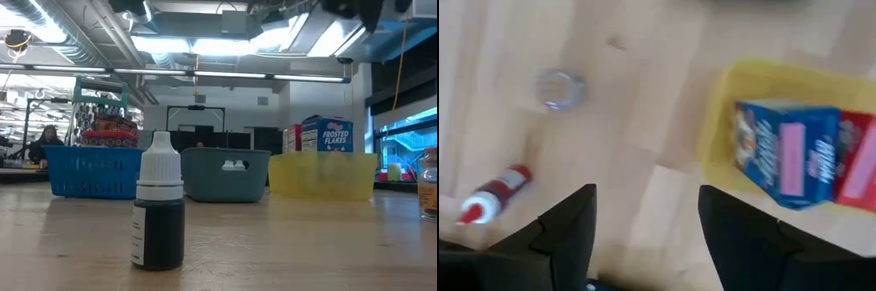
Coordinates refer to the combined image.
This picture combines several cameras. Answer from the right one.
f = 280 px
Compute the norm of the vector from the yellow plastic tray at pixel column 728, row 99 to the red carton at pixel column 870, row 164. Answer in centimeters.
15 cm
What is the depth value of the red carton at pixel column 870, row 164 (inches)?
8 in
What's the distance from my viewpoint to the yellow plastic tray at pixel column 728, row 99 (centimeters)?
32 cm
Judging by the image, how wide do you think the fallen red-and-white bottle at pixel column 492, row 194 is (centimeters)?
3 cm
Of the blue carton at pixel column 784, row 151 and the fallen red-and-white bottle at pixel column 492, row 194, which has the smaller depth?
the blue carton
